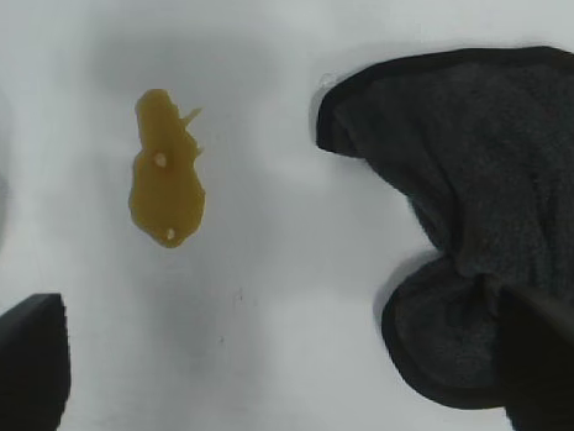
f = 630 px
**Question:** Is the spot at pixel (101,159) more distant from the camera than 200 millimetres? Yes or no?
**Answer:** yes

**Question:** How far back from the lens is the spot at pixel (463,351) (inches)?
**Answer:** 10.3 inches, roughly.

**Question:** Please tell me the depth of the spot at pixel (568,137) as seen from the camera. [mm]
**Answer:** 255 millimetres or so.

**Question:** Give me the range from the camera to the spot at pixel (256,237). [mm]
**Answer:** 302 millimetres from the camera.

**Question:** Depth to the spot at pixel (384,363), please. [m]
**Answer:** Close to 0.282 metres.

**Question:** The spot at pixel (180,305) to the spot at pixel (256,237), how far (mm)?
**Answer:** approx 51 millimetres

